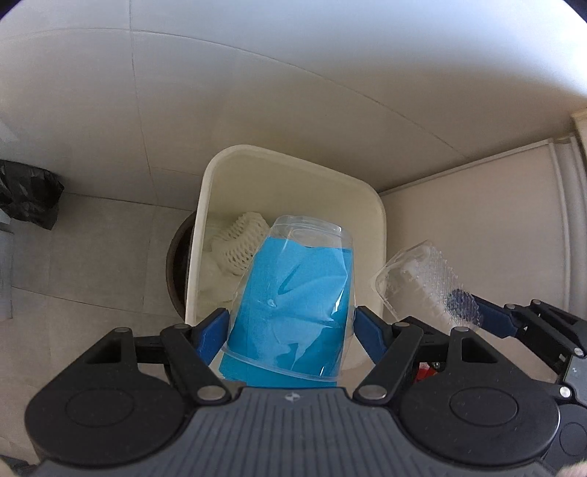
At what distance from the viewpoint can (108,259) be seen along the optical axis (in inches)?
21.32

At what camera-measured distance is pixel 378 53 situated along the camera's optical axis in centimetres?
14.1

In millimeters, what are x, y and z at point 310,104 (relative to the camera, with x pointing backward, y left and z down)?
(-209, -15, -122)

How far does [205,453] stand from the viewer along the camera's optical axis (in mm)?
38

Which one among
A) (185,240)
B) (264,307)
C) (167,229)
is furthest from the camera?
(167,229)

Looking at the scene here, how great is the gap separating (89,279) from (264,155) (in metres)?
0.558

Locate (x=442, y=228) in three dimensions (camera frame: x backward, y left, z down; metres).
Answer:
(-0.284, -0.174, -0.023)

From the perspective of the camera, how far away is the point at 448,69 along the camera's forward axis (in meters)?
0.138

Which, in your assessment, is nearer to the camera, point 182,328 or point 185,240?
point 182,328

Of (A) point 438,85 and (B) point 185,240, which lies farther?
(B) point 185,240

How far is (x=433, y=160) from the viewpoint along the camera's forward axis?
272 mm

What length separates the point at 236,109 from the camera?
8.74 inches

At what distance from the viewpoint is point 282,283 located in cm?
13.1

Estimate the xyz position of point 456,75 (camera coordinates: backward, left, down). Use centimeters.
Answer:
(-14.0, -11.8, -12.5)

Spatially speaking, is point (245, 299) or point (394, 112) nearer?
point (245, 299)

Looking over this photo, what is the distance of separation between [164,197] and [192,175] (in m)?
0.176

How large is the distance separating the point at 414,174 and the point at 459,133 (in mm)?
104

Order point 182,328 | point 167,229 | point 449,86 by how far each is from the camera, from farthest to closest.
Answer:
point 167,229, point 449,86, point 182,328

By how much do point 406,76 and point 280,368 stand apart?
0.206m

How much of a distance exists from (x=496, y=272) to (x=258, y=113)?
0.909 feet

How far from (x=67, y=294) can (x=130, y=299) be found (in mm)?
178

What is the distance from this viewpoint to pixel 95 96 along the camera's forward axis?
6.99 inches

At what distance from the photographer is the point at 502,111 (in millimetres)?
160
